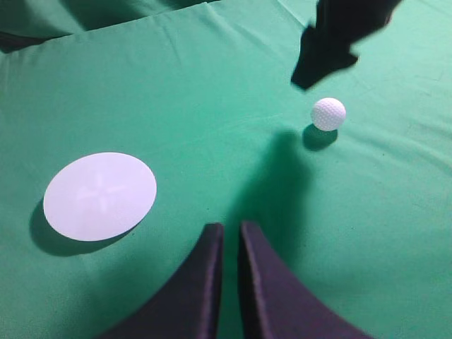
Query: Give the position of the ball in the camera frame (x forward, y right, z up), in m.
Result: (0.405, 0.119, 0.051)
